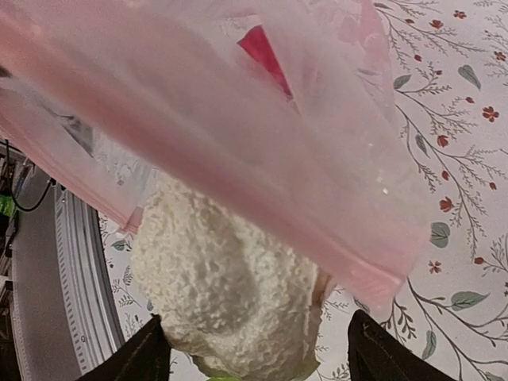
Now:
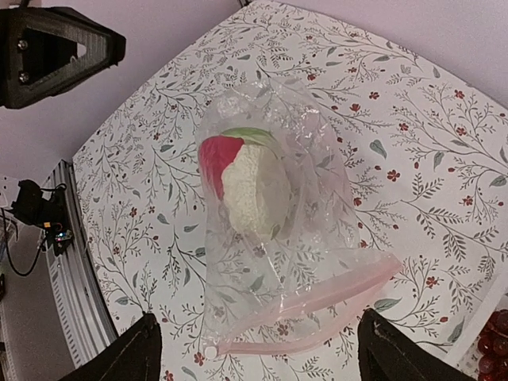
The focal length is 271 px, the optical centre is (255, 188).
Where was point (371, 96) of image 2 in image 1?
[455, 14]
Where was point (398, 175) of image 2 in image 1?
[496, 114]
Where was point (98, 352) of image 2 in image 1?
[88, 303]
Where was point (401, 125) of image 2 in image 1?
[496, 54]
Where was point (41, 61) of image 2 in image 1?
moved
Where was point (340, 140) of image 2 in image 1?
[418, 58]
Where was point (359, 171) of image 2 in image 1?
[445, 100]
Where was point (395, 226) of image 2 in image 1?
[492, 185]
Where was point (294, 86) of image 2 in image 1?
out of view
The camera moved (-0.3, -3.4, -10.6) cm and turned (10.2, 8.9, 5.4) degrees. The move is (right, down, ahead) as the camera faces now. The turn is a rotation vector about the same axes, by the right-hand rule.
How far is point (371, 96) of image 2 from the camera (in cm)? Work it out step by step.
Match in image 1: (455, 14)
Lens distortion: too large to triangulate
Depth: about 38.2 cm
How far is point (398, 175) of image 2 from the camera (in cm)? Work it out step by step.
Match in image 1: (496, 114)
Lens distortion: too large to triangulate
Depth: about 31.7 cm
